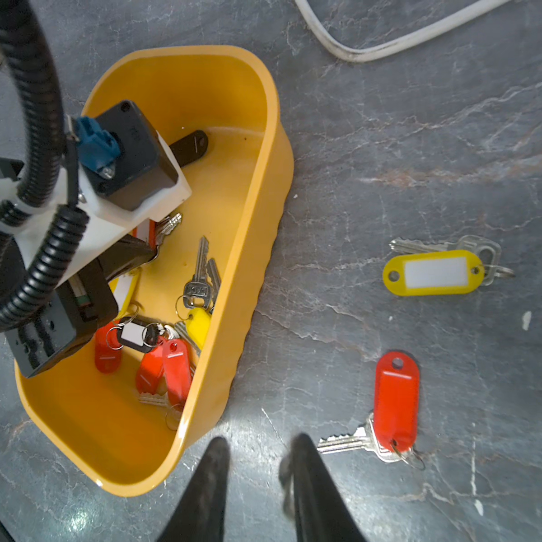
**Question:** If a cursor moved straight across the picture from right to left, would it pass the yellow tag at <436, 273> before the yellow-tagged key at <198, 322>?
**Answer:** yes

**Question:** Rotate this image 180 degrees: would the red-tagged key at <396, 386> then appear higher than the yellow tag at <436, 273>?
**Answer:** yes

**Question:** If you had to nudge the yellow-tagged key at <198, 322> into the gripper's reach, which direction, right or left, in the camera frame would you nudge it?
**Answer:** right

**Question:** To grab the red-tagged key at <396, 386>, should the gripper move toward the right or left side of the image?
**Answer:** right

